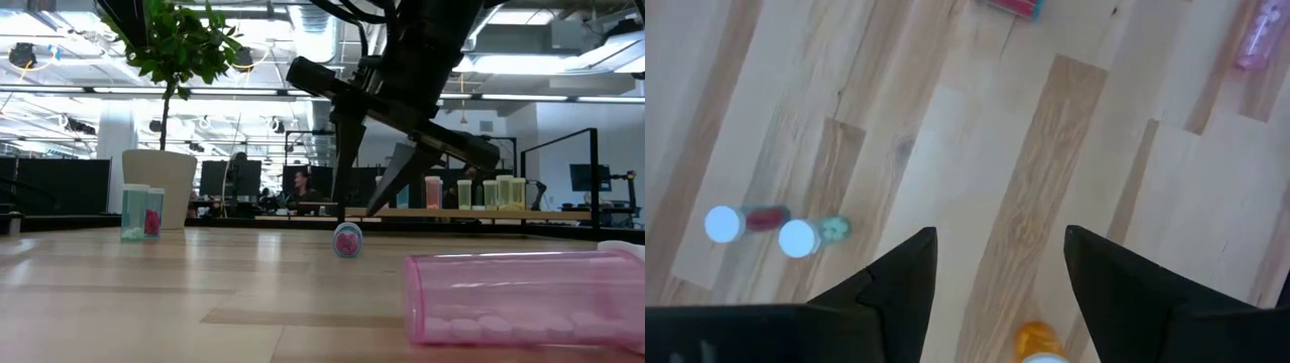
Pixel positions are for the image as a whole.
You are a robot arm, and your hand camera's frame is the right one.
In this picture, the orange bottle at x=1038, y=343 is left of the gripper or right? Right!
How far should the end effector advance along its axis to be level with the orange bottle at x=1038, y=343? About 9.2 centimetres.
